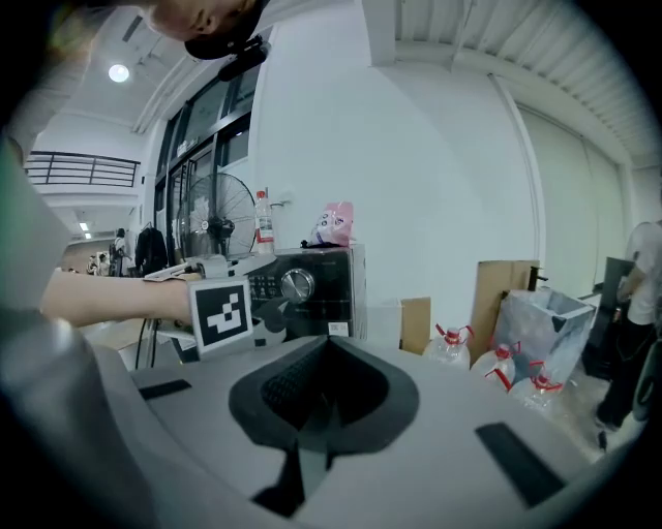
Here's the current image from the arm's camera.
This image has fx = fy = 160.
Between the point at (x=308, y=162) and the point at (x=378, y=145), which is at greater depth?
the point at (x=308, y=162)
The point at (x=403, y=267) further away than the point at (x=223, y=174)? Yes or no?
no
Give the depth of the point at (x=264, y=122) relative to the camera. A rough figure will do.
106cm
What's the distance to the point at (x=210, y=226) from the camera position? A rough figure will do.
96cm
